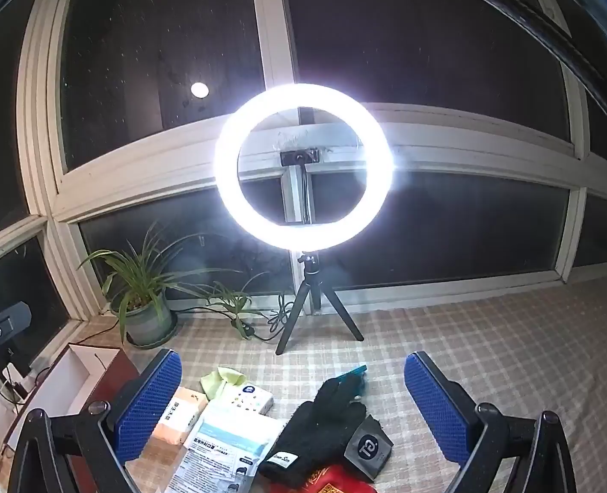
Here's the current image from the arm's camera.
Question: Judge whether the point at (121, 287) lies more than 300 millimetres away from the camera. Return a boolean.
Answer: True

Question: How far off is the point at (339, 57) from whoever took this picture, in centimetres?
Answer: Looks like 43 centimetres.

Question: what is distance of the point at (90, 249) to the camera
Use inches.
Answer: 25 inches or so.

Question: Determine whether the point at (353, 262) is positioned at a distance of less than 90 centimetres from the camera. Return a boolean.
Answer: True

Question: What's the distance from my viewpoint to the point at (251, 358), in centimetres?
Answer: I'd say 49 centimetres.

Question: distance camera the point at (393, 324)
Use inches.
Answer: I'd estimate 22 inches.

